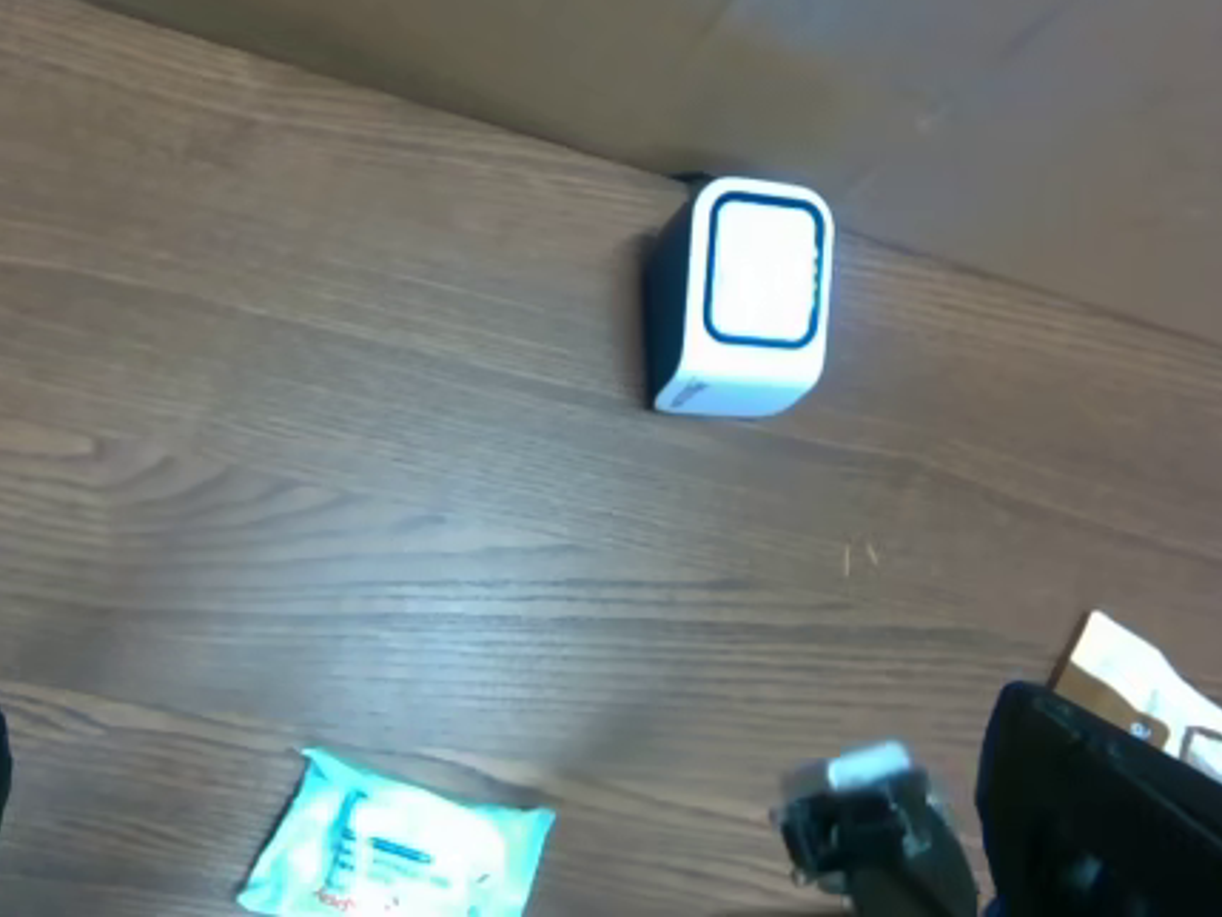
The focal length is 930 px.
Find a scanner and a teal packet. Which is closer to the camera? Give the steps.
Scanner: at (739, 300), depth ≈ 51.7 cm
Teal packet: at (394, 841), depth ≈ 45.4 cm
Compare the depths: 45.4 < 51.7
Closer: teal packet
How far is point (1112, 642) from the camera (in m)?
0.596
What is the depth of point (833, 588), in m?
0.562
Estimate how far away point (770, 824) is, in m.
0.508
